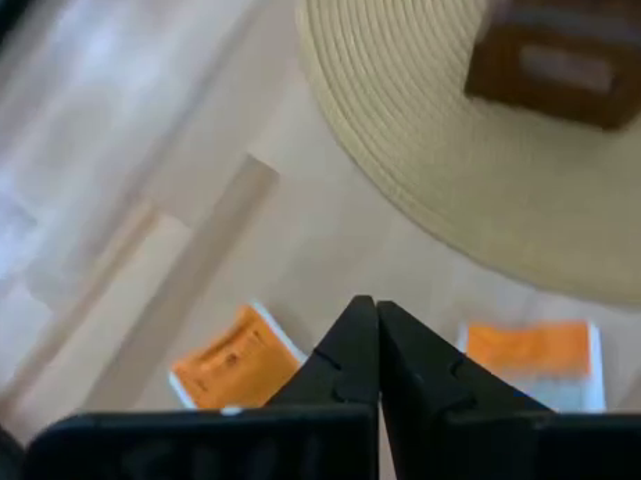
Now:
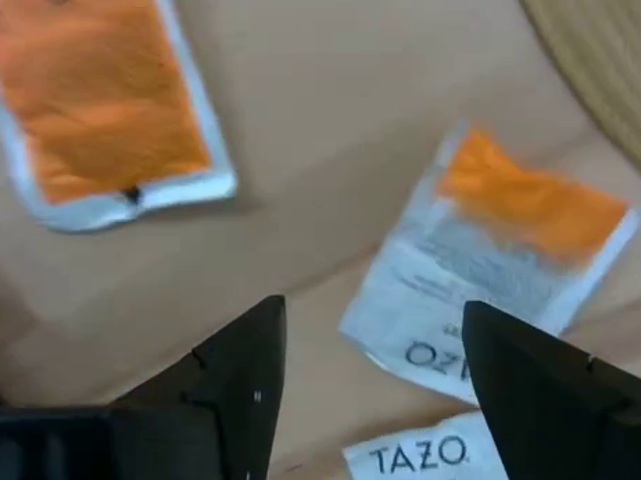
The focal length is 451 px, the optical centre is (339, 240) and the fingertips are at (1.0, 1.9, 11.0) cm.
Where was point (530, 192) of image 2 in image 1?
[520, 345]
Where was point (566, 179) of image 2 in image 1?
[540, 325]
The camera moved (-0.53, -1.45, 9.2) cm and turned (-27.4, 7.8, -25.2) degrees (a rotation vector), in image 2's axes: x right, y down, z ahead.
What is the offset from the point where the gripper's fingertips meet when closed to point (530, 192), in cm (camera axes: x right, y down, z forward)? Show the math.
In image 1: (520, 345)
Lens distortion: small
With the camera's turn undone = (520, 345) rotated by (27.4, -7.8, 25.2) degrees = (437, 183)
Shift in x = 437 − 530 = -93 px
Pixels from centre = 437 − 339 = 98 px
Depth = (focal length × move right − pixels from centre × move ahead) ÷ shift = (451 × (-0.53) − 98 × 9.2) ÷ (-93) = (-239.03 − 901.6) ÷ (-93) = -1140.63 ÷ (-93) = 12.3 cm
Right of the camera = (x − centre x) × depth ÷ focal length = (530 − 339) × 12.3 ÷ 451 = 5.2 cm
Down from the camera = (y − centre y) × depth ÷ focal length = (192 − 240) × 12.3 ÷ 451 = -1.3 cm
From the fingertips = (right, down, depth) − fingertips = (5.2, -1.3, 12.3) − (1.0, 1.9, 11.0) = (4.2, -3.2, 1.3) cm
If I closed now, would that point be between the fingertips? no
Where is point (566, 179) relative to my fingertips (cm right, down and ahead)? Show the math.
In image 1: (540, 325)
Lens distortion: small
With the camera's turn undone = (540, 325) rotated by (27.4, -7.8, 25.2) degrees = (463, 174)
Shift in x = 463 − 566 = -103 px
Pixels from centre = 463 − 339 = 124 px
Depth = (focal length × move right − pixels from centre × move ahead) ÷ shift = (451 × (-0.53) − 124 × 9.2) ÷ (-103) = (-239.03 − 1140.8) ÷ (-103) = -1379.83 ÷ (-103) = 13.4 cm
Right of the camera = (x − centre x) × depth ÷ focal length = (566 − 339) × 13.4 ÷ 451 = 6.7 cm
Down from the camera = (y − centre y) × depth ÷ focal length = (179 − 240) × 13.4 ÷ 451 = -1.8 cm
From the fingertips = (right, down, depth) − fingertips = (6.7, -1.8, 13.4) − (1.0, 1.9, 11.0) = (5.7, -3.7, 2.4) cm
If I closed now, would that point be between the fingertips? no
